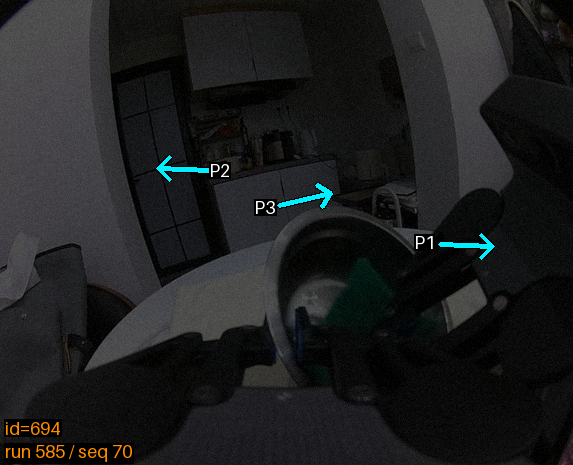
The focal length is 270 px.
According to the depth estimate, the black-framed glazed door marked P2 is 1.95 metres from the camera.
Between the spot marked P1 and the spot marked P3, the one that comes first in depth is the spot marked P1.
